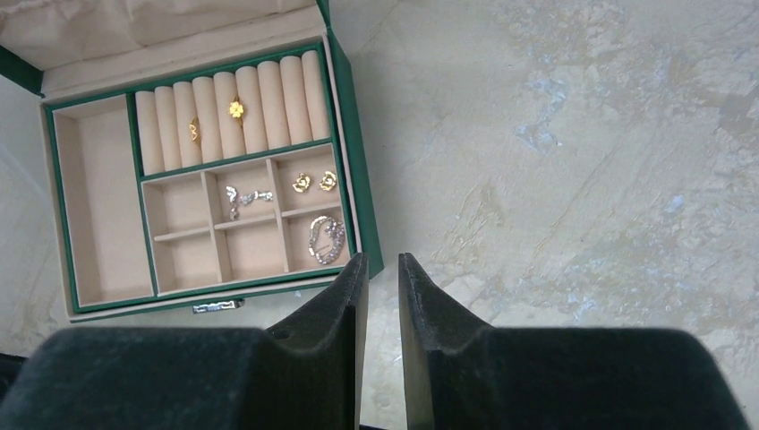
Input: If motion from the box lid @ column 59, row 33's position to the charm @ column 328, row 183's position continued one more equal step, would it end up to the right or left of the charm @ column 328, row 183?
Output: right
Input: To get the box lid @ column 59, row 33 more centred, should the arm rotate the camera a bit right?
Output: no
